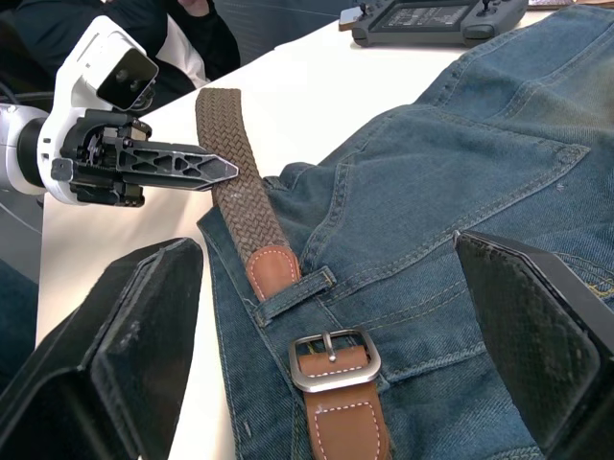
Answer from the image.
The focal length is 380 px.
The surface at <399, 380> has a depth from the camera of 17.2 centimeters.
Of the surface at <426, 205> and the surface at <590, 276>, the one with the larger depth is the surface at <426, 205>.
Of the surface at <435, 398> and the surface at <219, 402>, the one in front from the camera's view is the surface at <435, 398>.
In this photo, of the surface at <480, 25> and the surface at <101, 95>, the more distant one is the surface at <480, 25>.
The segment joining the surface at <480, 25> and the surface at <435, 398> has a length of 40.4 centimeters.
